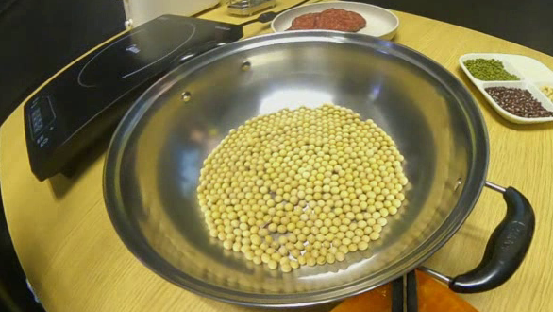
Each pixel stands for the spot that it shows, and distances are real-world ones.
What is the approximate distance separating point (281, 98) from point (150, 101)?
0.426 ft

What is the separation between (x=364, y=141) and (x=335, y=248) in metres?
0.108

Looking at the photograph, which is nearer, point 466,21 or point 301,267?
point 301,267

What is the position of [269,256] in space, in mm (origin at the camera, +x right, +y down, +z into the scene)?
(-9, 74, 195)

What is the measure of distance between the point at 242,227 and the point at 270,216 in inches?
0.87

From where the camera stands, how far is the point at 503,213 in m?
0.186

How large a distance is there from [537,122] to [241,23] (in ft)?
1.758

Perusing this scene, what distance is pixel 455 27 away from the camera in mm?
456

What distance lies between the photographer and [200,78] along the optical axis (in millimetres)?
280

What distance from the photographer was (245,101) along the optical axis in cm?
29.6

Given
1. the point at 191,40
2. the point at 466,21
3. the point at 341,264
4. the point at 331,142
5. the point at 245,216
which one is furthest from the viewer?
the point at 466,21

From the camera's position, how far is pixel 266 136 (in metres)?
0.273

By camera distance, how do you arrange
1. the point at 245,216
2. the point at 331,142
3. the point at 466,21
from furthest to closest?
the point at 466,21 > the point at 331,142 > the point at 245,216

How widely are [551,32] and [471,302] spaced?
55.3 centimetres

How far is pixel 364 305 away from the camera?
0.110m

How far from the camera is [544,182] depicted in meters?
0.193

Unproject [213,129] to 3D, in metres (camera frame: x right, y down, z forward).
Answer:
(-0.061, -0.027, 0.284)

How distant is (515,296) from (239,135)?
0.883 ft

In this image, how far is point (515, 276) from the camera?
14.7 cm

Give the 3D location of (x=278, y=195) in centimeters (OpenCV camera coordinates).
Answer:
(0.1, 3.3, 22.9)

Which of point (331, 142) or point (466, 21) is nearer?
point (331, 142)

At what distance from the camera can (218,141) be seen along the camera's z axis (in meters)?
0.281

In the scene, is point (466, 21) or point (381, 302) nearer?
point (381, 302)
